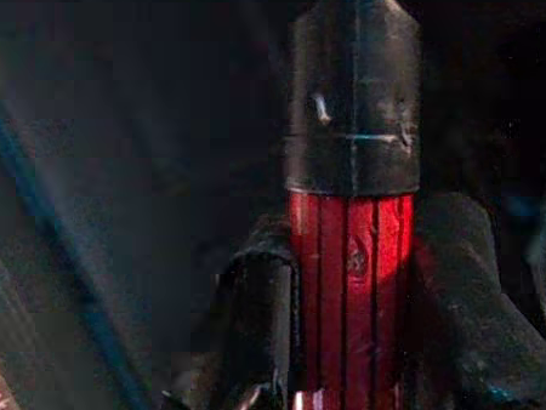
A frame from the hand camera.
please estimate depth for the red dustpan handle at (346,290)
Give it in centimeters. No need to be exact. approximately 8 cm
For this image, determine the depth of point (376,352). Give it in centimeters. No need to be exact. approximately 8 cm
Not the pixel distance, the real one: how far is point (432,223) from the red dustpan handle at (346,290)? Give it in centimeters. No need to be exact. approximately 2 cm
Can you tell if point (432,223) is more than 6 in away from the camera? no
